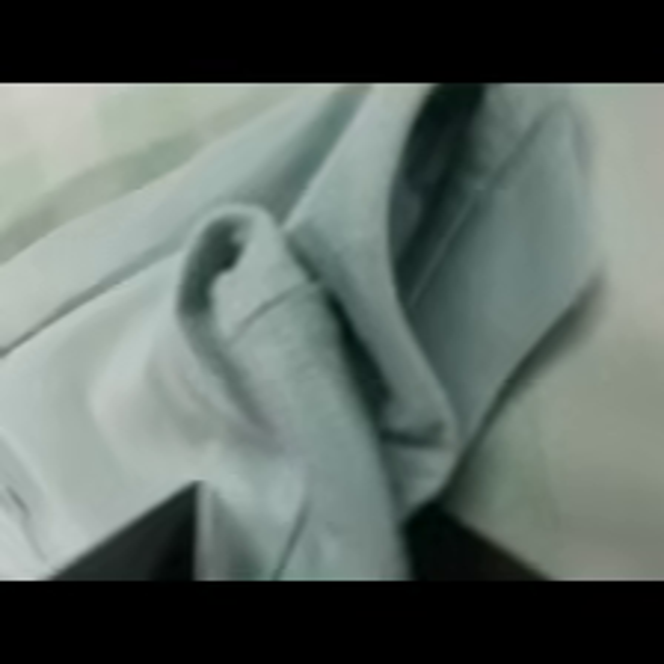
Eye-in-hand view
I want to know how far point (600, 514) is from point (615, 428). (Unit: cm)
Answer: 1.7 centimetres
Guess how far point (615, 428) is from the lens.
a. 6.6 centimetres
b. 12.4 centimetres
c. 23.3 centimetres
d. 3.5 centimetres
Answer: b
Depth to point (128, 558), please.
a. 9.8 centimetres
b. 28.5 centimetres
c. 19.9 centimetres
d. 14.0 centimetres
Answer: d
